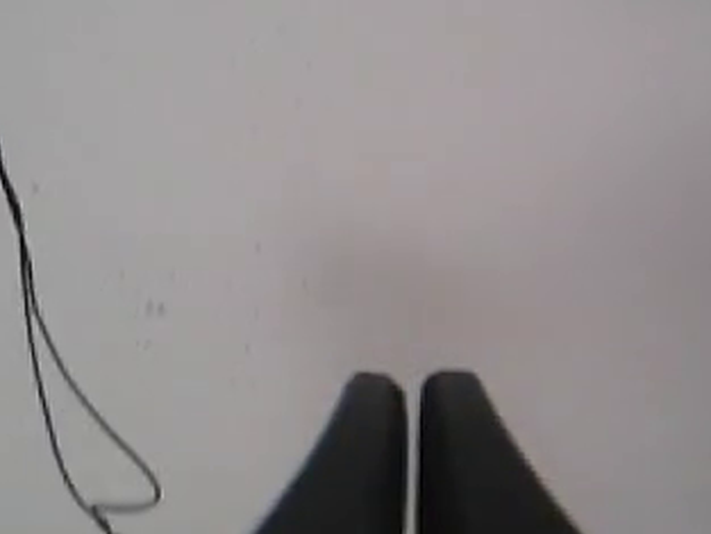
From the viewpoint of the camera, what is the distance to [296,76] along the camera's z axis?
675mm

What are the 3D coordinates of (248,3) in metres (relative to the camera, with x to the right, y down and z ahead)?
(-0.065, -0.160, 0.675)

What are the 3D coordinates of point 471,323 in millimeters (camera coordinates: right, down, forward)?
(69, 34, 672)

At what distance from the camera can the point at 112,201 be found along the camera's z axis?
0.753 metres

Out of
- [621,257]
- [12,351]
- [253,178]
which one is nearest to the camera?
[621,257]

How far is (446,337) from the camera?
68.2cm

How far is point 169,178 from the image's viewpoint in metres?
0.731

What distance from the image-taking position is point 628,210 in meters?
0.615

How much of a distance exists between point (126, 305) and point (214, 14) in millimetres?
210

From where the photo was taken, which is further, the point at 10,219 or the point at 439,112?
the point at 10,219

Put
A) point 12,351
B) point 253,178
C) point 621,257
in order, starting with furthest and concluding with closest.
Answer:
point 12,351 > point 253,178 > point 621,257

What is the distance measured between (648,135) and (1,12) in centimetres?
43.4

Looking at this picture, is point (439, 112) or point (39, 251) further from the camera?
point (39, 251)

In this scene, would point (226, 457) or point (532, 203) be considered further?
point (226, 457)

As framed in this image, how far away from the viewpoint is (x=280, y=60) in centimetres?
67.6

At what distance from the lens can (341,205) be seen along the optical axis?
68.6cm

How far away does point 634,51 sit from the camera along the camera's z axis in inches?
23.21

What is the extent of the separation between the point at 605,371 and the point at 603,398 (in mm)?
17

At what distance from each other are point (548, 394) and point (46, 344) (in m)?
0.355

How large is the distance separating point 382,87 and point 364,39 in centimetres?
3.0

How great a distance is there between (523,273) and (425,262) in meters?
0.061

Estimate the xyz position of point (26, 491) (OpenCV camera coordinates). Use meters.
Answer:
(-0.237, 0.161, 0.854)

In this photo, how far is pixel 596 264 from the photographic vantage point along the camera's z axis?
2.071 ft
